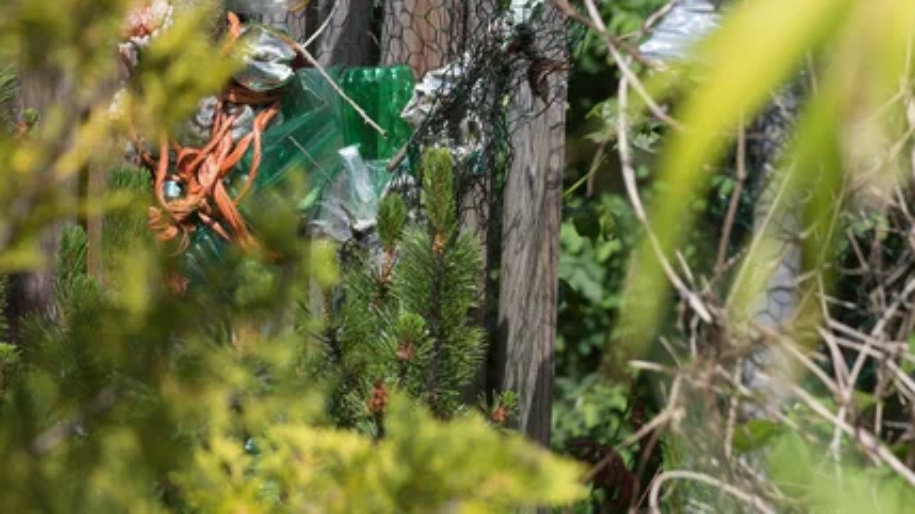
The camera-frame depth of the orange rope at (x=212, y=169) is nine feet.
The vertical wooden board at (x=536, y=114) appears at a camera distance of nine feet.
